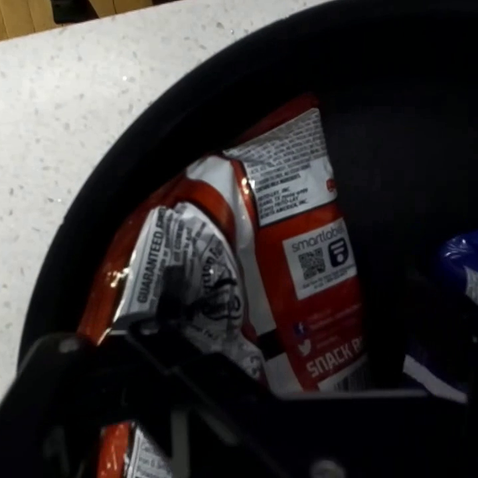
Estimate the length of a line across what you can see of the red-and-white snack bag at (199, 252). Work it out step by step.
Real span ≈ 9.4 cm
Edges: (103, 261), (348, 240)
Span in the image = √((348 − 103)² + (261 − 240)²) = 246 px
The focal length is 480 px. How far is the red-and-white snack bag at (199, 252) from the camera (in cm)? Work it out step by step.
Depth = focal length × real span ÷ span in the image = 480 × 9.4 ÷ 246 = 18.3 cm
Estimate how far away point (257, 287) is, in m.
0.176
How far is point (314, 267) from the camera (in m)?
0.183
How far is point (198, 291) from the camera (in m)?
0.155
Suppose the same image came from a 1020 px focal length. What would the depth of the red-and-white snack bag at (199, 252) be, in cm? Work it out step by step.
Depth = focal length × real span ÷ span in the image = 1020 × 9.4 ÷ 246 = 39.0 cm
